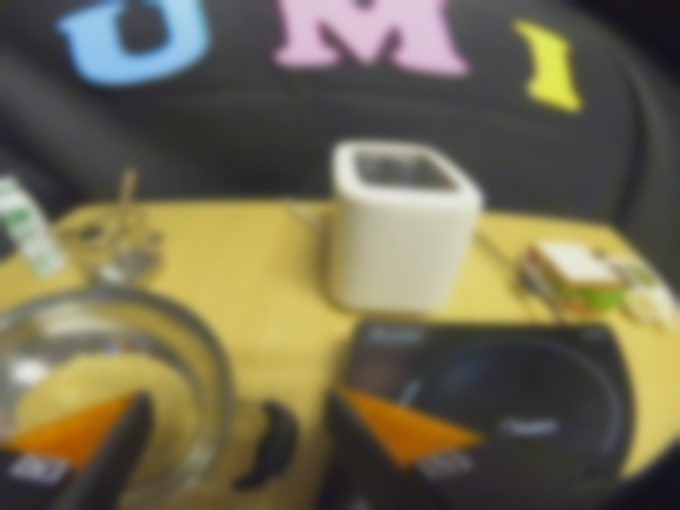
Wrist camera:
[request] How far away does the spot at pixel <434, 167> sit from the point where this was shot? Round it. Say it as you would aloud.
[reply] thirty-four centimetres
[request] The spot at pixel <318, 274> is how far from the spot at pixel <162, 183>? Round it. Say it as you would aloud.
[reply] fifty-six centimetres
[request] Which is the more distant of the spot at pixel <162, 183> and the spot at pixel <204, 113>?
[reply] the spot at pixel <162, 183>
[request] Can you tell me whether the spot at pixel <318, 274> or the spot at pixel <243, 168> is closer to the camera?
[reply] the spot at pixel <318, 274>
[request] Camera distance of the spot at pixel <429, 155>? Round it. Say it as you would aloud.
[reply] thirty-seven centimetres
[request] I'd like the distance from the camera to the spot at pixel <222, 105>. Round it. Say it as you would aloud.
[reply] fifty-nine centimetres
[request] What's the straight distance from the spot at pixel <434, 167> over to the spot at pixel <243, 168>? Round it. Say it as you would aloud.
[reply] forty-eight centimetres
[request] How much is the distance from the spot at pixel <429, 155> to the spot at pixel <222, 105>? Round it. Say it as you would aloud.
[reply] forty-seven centimetres
